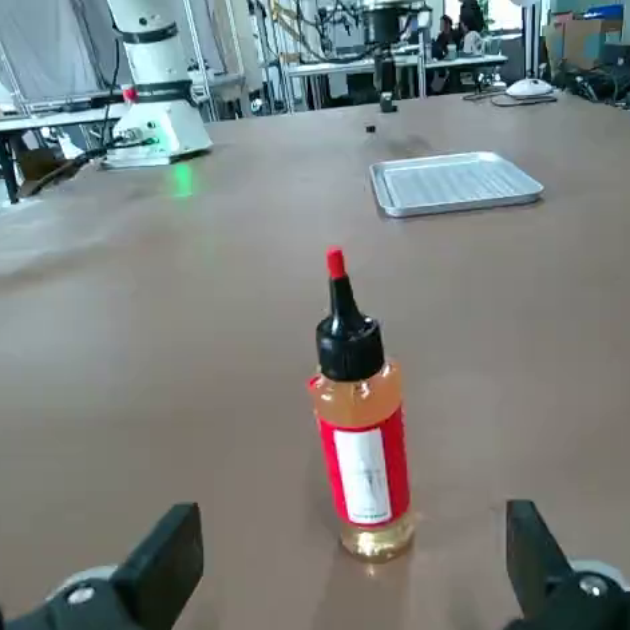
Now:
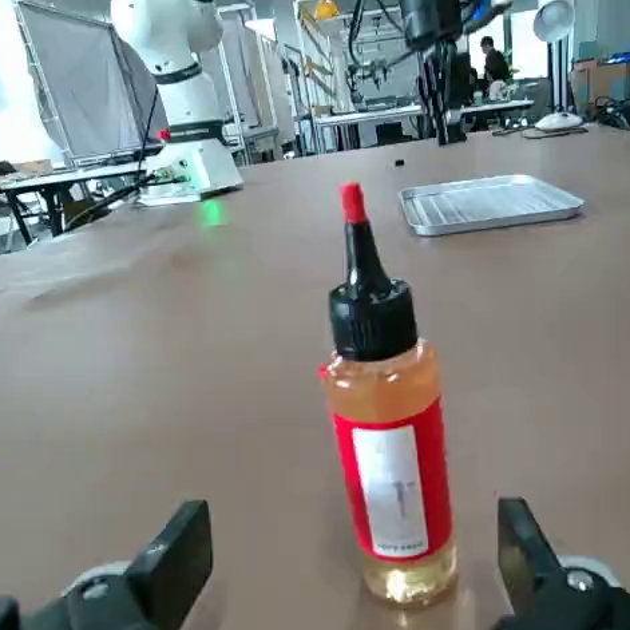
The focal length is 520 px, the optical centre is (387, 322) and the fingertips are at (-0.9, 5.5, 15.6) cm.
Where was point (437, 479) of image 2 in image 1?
[398, 465]
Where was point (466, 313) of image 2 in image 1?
[429, 300]
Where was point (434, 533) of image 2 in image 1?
[395, 505]
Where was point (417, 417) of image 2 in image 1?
[384, 422]
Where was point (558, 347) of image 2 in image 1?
[510, 336]
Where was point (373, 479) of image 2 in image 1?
[349, 467]
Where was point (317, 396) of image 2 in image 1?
[299, 389]
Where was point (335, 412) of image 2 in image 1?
[319, 417]
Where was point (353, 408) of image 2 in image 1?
[334, 416]
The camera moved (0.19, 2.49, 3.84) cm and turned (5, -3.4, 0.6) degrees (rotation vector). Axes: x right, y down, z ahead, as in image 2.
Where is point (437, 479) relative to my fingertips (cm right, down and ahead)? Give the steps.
Same point in image 1: (398, 465)
Lens distortion: small
Without the rotation = (398, 465) rotated by (-5, 3.4, -0.6) degrees = (432, 515)
Shift in y = 515 − 479 = 36 px
Pixels from centre = 515 − 322 = 193 px
Depth = (focal length × move down − pixels from centre × move ahead) / shift = (520 × 2.49 − 193 × 3.84) / 36 = (1294.8 − 741.12) / 36 = 553.68 / 36 = 15.4 cm
Right of the camera = (x − centre x) × depth / focal length = (437 − 387) × 15.4 / 520 = 1.5 cm
Down from the camera = (y − centre y) × depth / focal length = (479 − 322) × 15.4 / 520 = 4.6 cm
Offset = (right, down, depth) − fingertips = (1.5, 4.6, 15.4) − (-0.9, 5.5, 15.6) = (2.4, -0.9, -0.2) cm
Would closing now pinch that exact spot? maybe
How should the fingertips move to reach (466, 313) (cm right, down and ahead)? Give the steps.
Same point in image 1: (429, 300)
Lens distortion: small
Without the rotation = (429, 300) rotated by (-5, 3.4, -0.6) degrees = (460, 345)
Shift in y = 345 − 313 = 32 px
Pixels from centre = 345 − 322 = 23 px
Depth = (focal length × move down − pixels from centre × move ahead) / shift = (520 × 2.49 − 23 × 3.84) / 32 = (1294.8 − 88.32) / 32 = 1206.48 / 32 = 37.7 cm
Right of the camera = (x − centre x) × depth / focal length = (466 − 387) × 37.7 / 520 = 5.7 cm
Down from the camera = (y − centre y) × depth / focal length = (313 − 322) × 37.7 / 520 = -0.7 cm
Offset = (right, down, depth) − fingertips = (5.7, -0.7, 37.7) − (-0.9, 5.5, 15.6) = (6.6, -6.2, 22.1) cm
Would closing now pinch that exact spot? no
